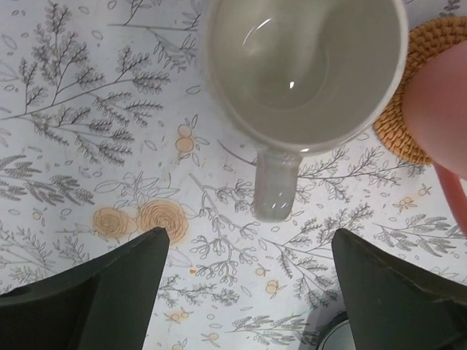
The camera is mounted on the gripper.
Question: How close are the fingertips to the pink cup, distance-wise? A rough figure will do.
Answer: 114 millimeters.

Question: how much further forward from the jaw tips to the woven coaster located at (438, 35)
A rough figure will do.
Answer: 122 millimeters.

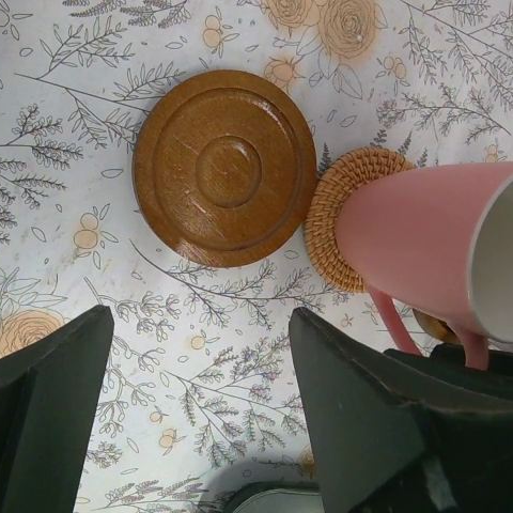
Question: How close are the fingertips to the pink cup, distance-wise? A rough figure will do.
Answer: 111 millimeters.

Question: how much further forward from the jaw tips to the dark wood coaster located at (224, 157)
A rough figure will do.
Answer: 115 millimeters.

